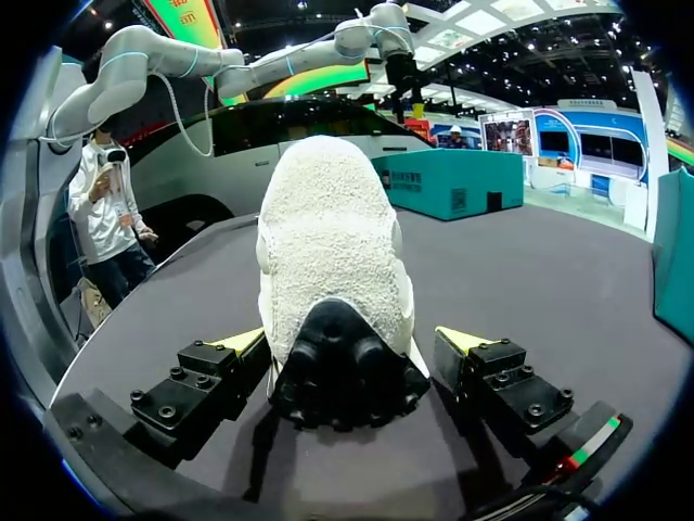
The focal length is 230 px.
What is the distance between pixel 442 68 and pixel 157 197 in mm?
7679

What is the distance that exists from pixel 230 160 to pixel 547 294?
8.870 ft

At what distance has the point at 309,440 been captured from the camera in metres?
0.084

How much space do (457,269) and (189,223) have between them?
110.57 inches

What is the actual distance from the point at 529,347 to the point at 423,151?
0.413 m

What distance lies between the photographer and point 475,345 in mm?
74

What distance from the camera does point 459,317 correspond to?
16.0 centimetres

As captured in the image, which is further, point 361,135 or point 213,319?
point 361,135

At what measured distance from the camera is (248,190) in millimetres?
2307

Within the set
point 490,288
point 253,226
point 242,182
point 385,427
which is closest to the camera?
point 385,427

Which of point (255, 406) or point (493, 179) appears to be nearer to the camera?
point (255, 406)

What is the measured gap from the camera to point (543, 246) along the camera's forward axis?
0.799 ft

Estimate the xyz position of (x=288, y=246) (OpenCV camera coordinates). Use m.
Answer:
(-0.020, -0.001, 0.071)

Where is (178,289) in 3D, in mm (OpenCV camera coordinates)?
(-263, 60, 273)

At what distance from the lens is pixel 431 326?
0.519 feet

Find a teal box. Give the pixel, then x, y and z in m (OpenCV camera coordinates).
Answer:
(439, 179), at (0.167, -0.134, 0.404)

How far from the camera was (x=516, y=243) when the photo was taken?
271 mm

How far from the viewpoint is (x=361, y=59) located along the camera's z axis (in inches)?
20.24
